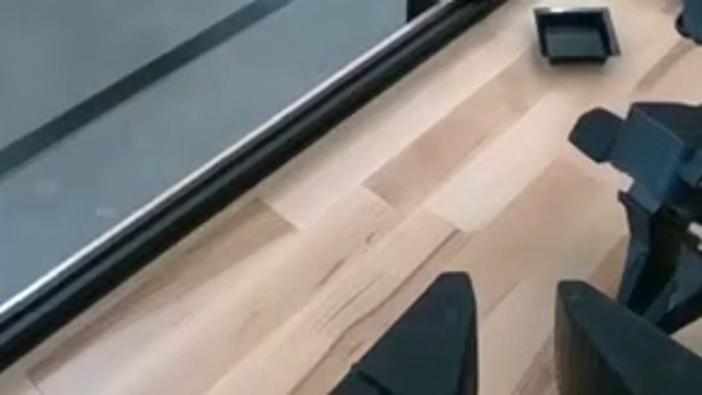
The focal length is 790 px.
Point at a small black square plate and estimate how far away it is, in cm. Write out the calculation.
Pixel: (577, 37)
Endpoints: (538, 36), (616, 36)
Size in the image = 616 - 538 = 78 px
Physical size ~ 6.2 cm
Distance = focal length * physical size / size in the image = 790 * 6.2 / 78 = 62.8 cm
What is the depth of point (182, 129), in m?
1.793
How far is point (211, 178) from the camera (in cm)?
52.3
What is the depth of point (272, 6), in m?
2.120
